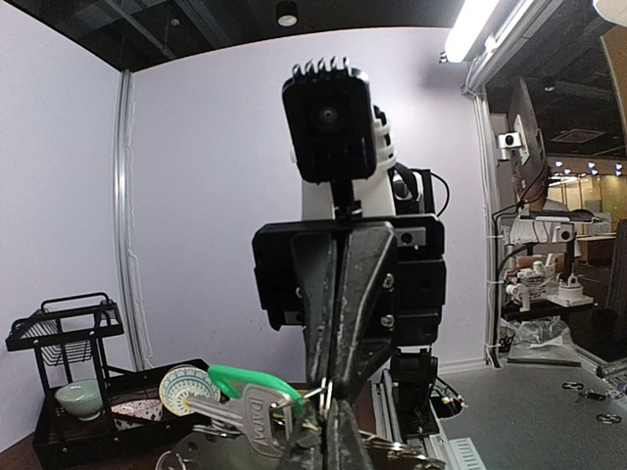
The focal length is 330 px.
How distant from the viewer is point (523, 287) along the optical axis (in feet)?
3.687

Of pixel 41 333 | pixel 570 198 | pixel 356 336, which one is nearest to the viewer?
pixel 356 336

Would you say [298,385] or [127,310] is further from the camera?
[127,310]

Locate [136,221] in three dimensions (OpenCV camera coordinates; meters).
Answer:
(-0.553, -0.068, 0.872)

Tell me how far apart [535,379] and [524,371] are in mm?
52

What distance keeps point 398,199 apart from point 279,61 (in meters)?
0.723

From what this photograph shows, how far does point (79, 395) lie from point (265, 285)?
25.30 inches

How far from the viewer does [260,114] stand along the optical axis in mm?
816

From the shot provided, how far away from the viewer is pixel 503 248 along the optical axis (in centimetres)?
74.5

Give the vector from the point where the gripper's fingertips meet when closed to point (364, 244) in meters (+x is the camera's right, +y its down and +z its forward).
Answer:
(0.017, -0.053, 0.046)

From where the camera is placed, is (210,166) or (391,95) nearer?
(391,95)

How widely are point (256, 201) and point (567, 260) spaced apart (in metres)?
1.217

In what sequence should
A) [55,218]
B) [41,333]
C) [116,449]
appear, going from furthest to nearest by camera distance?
[55,218], [41,333], [116,449]

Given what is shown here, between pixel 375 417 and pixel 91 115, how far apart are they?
105.2 centimetres

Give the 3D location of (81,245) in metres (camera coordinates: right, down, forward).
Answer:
(-0.632, 0.001, 0.706)

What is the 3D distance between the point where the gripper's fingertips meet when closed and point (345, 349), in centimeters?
2.2

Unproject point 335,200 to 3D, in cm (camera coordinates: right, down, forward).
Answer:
(0.6, -2.3, 16.6)

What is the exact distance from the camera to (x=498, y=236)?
2.443ft

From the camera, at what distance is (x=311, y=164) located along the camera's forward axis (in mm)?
141

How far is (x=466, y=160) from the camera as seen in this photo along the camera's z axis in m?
0.766

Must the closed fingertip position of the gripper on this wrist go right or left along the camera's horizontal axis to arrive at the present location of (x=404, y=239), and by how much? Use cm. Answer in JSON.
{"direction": "right", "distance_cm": 4.1}

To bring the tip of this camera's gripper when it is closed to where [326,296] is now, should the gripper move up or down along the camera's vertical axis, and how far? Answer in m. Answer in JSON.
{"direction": "up", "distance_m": 0.033}

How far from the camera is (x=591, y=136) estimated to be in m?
3.560

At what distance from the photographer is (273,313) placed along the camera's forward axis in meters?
0.185

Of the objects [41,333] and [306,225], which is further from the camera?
[41,333]

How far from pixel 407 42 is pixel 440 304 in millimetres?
851

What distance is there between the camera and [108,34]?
93.31 inches
